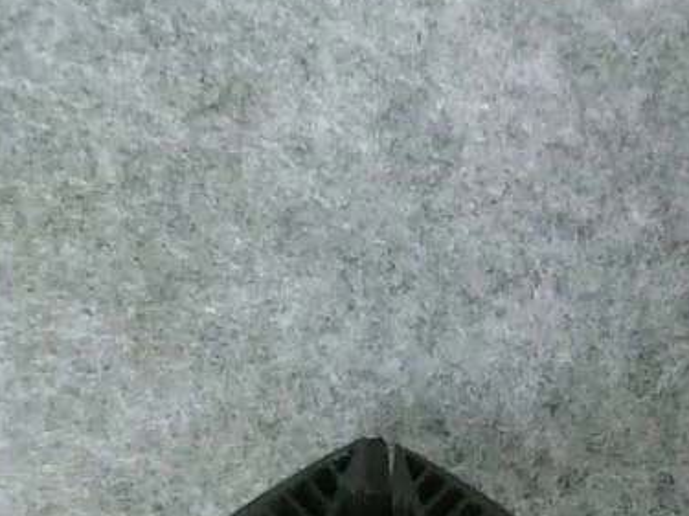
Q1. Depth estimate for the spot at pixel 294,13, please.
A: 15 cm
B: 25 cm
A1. A: 15 cm

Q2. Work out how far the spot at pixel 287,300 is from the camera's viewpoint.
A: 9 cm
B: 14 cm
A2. B: 14 cm

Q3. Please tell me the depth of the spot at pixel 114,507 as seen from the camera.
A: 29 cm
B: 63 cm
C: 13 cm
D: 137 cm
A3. C: 13 cm

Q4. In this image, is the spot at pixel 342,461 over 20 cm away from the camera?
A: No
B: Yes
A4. A: No

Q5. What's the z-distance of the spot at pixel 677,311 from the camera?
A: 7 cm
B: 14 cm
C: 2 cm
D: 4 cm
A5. B: 14 cm

